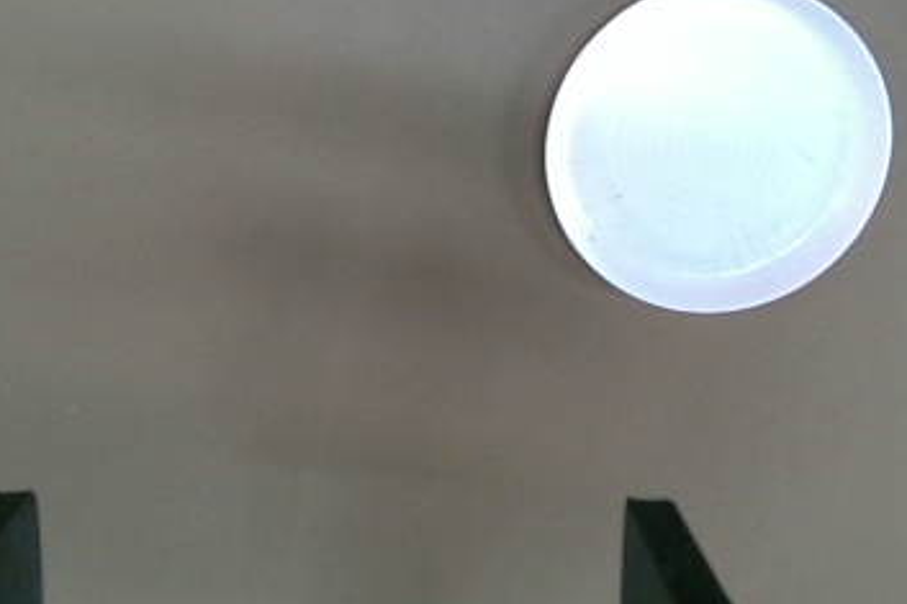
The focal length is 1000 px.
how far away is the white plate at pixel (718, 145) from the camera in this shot The camera sees the white plate at pixel (718, 145) at a depth of 54.5 centimeters.
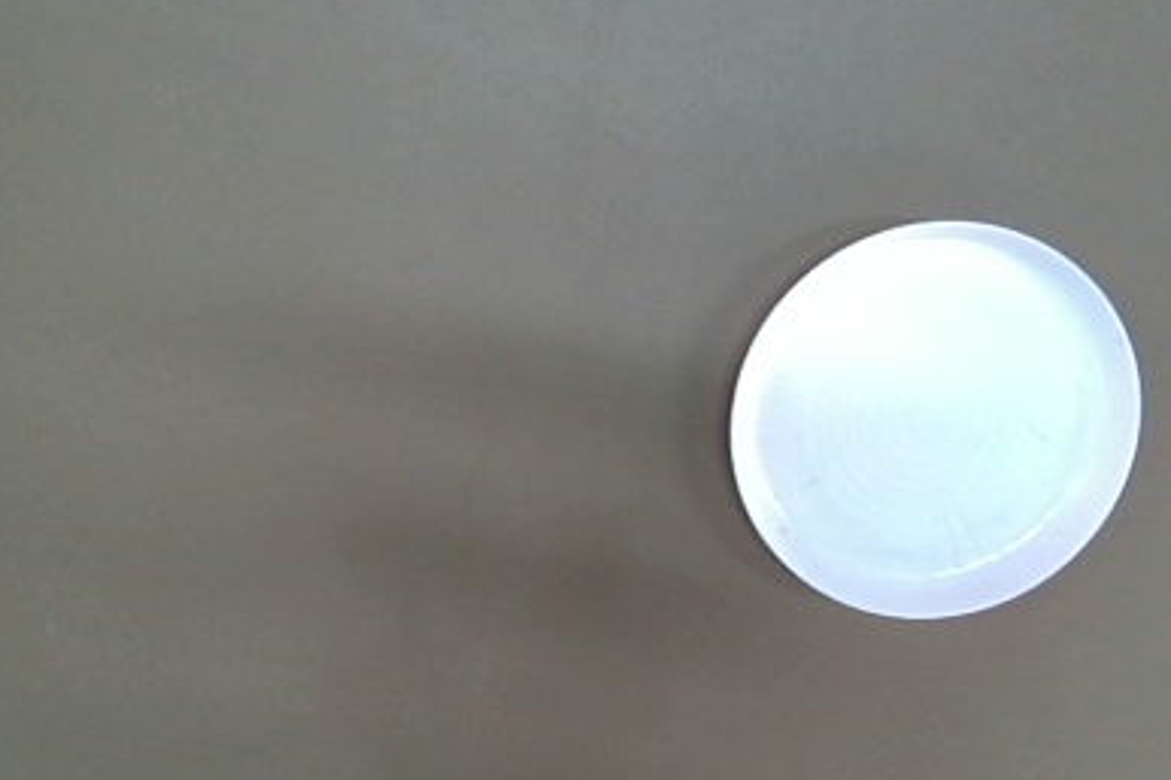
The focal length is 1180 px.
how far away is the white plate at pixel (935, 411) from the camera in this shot The camera sees the white plate at pixel (935, 411) at a depth of 54.3 centimeters.
